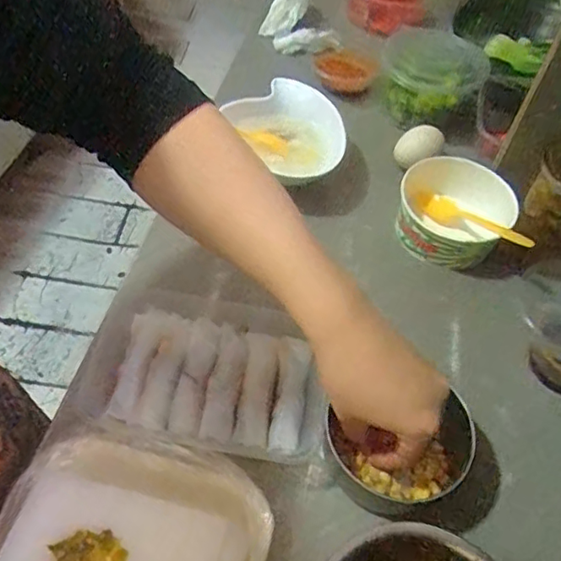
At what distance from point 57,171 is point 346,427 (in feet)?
5.021

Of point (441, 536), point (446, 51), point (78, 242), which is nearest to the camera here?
point (441, 536)

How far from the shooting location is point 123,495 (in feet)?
1.116

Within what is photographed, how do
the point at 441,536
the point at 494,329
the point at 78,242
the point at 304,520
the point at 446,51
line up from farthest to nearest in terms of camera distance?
the point at 78,242
the point at 446,51
the point at 494,329
the point at 304,520
the point at 441,536

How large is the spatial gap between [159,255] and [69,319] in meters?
1.062

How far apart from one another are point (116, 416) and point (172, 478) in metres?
0.062

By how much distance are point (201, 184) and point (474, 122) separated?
359mm

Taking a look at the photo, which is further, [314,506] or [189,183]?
[314,506]

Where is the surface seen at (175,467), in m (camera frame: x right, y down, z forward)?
(-0.069, 0.123, 0.381)

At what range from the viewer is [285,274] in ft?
1.152

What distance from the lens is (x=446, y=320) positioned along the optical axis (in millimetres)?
503

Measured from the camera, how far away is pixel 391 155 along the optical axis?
611 mm

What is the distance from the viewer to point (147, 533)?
0.327 metres

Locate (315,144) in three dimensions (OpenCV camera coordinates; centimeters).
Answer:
(3.3, -12.8, 54.9)

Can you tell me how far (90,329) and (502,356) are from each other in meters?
1.182

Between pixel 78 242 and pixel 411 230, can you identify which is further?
pixel 78 242

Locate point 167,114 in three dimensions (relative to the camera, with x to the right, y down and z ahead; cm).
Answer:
(-7.0, -10.3, 35.9)

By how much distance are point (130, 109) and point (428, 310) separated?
30.0 cm

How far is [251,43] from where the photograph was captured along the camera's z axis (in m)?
0.731

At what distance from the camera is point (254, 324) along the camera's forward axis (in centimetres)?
45.0

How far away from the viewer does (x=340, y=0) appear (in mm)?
757

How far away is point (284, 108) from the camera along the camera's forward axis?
0.568m

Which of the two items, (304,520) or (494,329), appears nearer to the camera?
(304,520)
